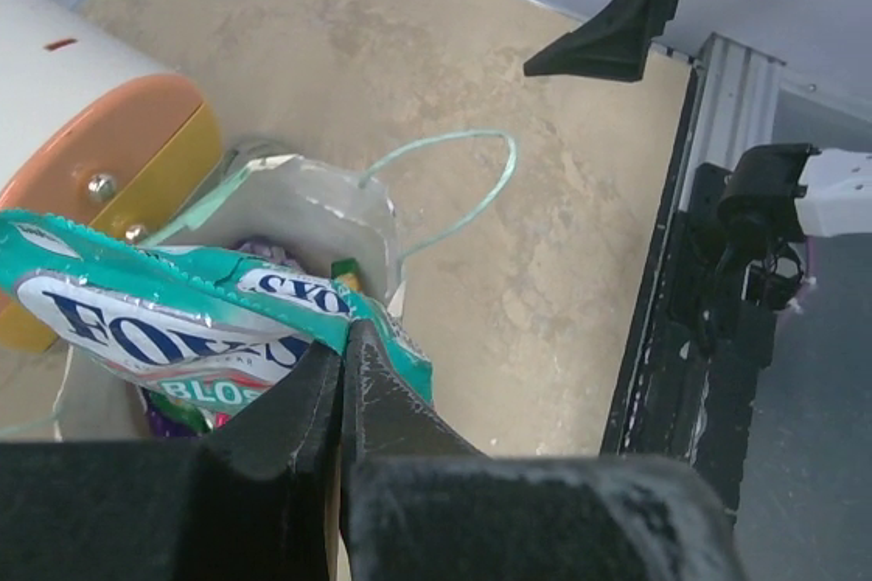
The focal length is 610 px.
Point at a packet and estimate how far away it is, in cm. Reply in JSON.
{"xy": [204, 325], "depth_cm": 13.3}
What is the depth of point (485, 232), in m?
0.639
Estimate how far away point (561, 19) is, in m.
0.767
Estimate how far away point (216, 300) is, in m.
0.136
